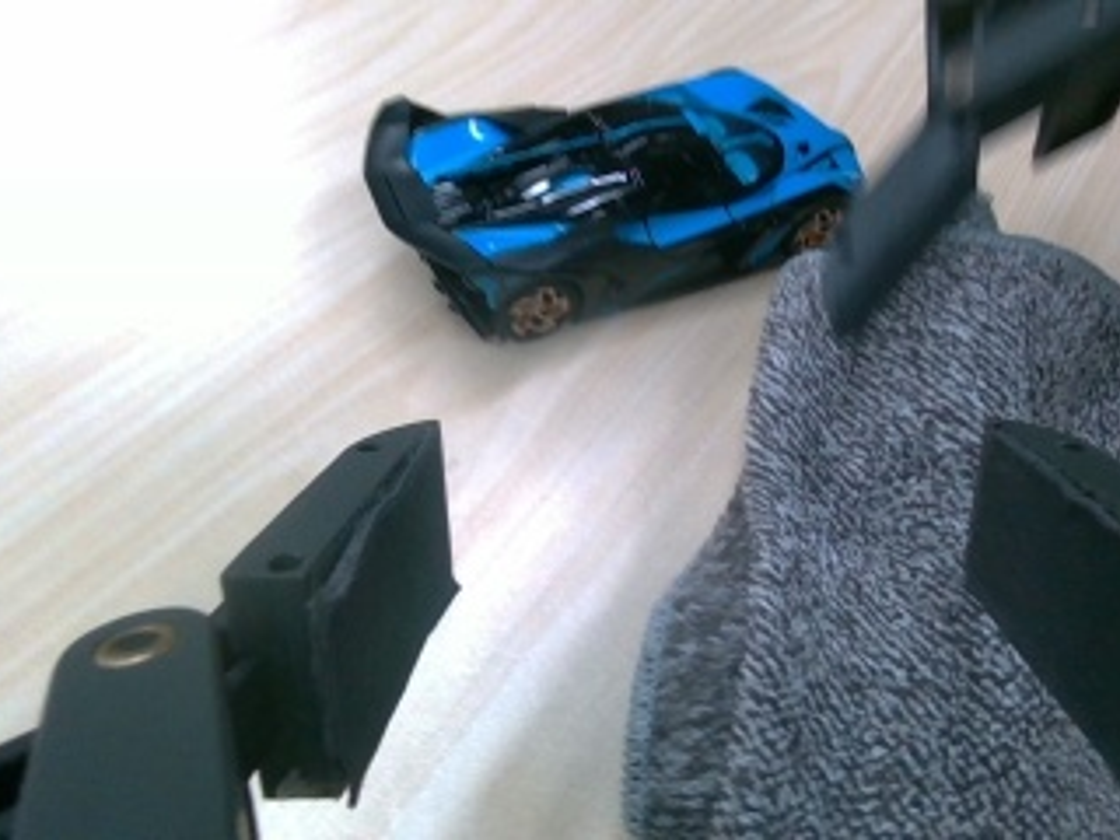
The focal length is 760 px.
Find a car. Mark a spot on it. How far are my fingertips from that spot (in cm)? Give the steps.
Where the fingertips would meet: at (698, 471), depth ~ 11.4 cm
Car: at (575, 215), depth ~ 19.5 cm
Forward = object depth - fingertip depth = 19.5 - 11.4 = 8.1 cm
Right of the fingertips ~ -2.5 cm
Down from the fingertips ~ -6.0 cm
Distance = sqrt(forward**2 + right**2 + down**2) = sqrt(8.1**2 + (-2.5)**2 + (-6.0)**2) = 10.4 cm
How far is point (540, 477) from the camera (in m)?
0.185
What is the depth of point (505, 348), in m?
0.205
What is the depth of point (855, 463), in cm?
15.8
